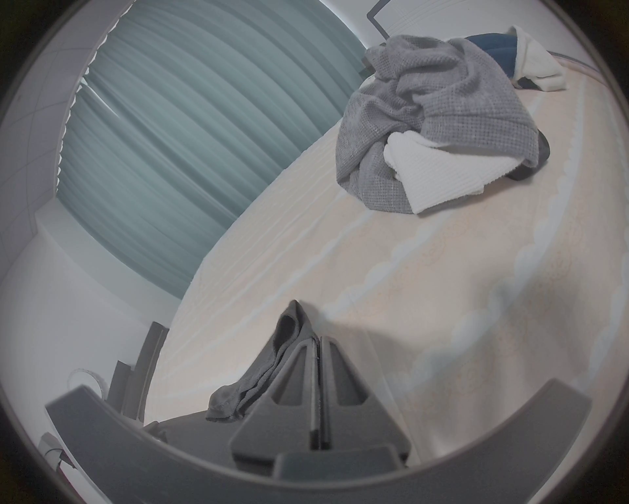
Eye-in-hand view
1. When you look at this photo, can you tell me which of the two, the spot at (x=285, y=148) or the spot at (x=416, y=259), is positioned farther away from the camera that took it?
spot at (x=285, y=148)
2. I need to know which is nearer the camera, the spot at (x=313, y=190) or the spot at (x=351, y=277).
spot at (x=351, y=277)
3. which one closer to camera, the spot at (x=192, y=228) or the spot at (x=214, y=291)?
spot at (x=214, y=291)
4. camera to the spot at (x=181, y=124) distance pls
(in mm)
908
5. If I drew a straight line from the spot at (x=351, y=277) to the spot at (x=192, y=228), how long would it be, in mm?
1801
